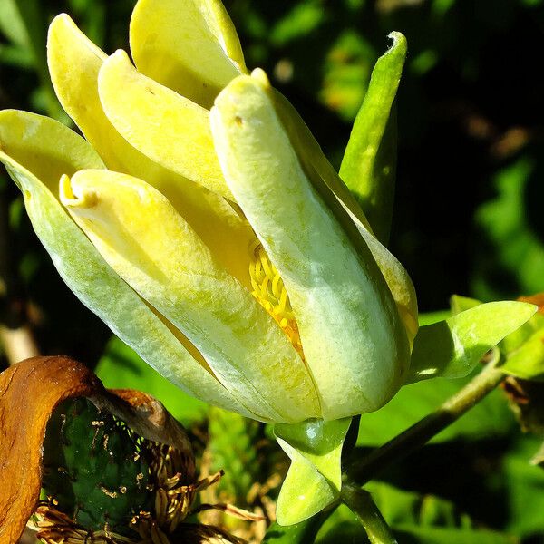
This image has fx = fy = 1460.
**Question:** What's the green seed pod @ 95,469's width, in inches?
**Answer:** 0.7 in

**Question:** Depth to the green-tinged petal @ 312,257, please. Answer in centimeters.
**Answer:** 20.8 cm

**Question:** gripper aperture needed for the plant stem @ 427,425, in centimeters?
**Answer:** 0.3 cm

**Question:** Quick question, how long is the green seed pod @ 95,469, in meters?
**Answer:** 0.024 m

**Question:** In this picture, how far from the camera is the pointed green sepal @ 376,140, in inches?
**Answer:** 9.0 in

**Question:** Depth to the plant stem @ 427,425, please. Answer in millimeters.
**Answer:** 253 mm

